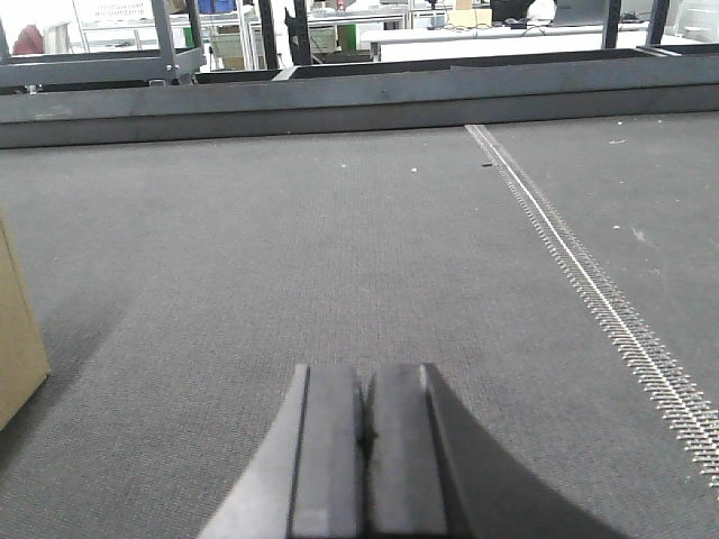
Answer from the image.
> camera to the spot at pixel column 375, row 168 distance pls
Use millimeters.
About 691 mm from the camera.
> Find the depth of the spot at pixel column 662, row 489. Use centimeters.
Roughly 24.7 cm from the viewpoint.
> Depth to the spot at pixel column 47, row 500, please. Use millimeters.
261 mm, roughly.
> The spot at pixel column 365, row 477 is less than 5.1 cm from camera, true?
Nope
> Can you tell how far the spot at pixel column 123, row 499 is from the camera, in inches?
10.2 in, roughly.
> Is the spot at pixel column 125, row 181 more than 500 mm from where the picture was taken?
Yep
